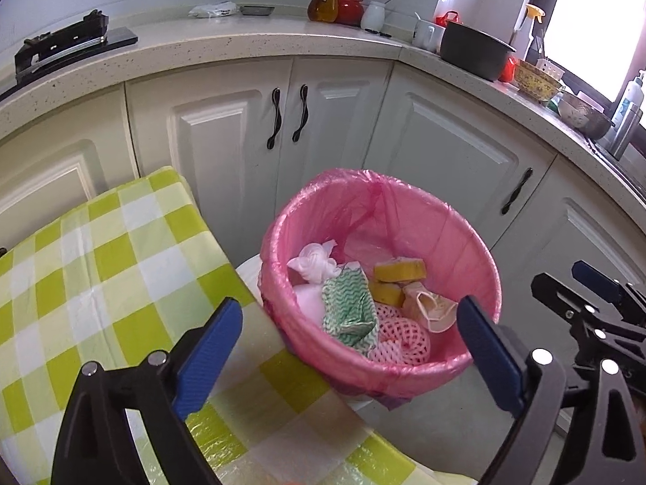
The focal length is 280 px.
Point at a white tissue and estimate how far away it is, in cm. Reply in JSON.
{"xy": [314, 262], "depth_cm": 31.3}
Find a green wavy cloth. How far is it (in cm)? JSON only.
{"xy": [352, 321], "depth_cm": 29.2}
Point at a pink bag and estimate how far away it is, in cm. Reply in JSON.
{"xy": [377, 217], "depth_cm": 36.7}
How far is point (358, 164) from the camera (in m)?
0.81
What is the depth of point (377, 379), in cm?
18.1
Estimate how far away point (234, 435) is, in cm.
16.5
